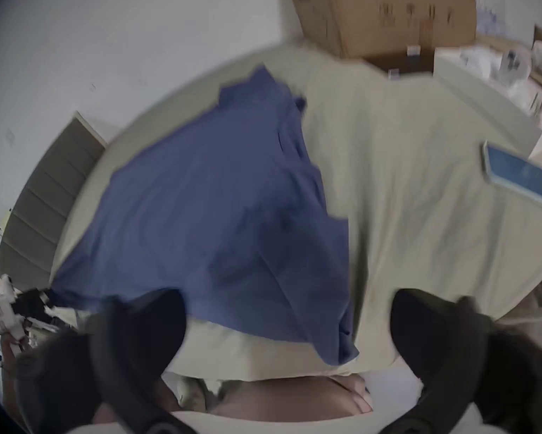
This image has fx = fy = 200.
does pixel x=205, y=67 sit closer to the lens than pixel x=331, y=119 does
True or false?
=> False
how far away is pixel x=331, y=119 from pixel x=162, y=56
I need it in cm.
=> 108.7cm
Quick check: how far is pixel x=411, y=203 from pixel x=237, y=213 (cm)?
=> 19.7cm
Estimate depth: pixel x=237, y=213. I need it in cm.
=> 23.5cm
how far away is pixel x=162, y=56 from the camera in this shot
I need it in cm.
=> 74.0cm
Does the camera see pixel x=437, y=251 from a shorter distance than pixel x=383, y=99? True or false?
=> True
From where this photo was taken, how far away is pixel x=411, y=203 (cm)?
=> 17.5cm
